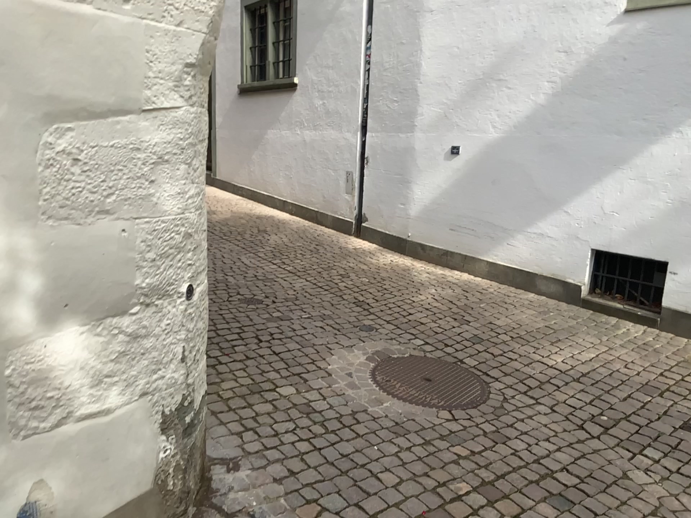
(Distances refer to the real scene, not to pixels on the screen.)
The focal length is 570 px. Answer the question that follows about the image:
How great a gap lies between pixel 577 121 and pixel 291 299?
277 cm

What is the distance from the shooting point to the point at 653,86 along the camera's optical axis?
4258 mm

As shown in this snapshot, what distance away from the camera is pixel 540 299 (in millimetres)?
4879

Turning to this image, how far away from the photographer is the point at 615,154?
4523mm

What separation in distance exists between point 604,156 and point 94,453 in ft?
14.0

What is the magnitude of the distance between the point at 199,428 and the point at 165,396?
236 millimetres

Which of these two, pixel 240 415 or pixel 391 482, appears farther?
pixel 240 415

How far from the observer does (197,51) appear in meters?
1.84

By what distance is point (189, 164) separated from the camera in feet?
6.29

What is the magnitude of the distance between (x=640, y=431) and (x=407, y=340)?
1534mm

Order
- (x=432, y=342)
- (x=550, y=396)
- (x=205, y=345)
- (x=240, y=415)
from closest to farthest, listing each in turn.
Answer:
(x=205, y=345), (x=240, y=415), (x=550, y=396), (x=432, y=342)

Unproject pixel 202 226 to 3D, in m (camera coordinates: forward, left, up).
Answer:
(2.06, 0.49, 0.12)

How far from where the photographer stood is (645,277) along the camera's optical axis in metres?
4.45

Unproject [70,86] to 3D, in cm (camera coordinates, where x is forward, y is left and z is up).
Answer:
(152, 72, 46)

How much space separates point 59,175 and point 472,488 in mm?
1991

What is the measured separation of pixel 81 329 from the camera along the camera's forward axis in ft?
5.52

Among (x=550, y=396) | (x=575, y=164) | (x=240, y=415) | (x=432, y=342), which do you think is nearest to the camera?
(x=240, y=415)

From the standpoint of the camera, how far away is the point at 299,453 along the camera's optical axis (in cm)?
257

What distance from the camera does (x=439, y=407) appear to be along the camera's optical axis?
316 cm

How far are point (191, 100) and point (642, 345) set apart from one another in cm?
357

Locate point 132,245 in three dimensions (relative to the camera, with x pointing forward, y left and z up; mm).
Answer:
(1766, 640, 42)

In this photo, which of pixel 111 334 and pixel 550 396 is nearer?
pixel 111 334

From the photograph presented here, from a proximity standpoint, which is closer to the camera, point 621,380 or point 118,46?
point 118,46
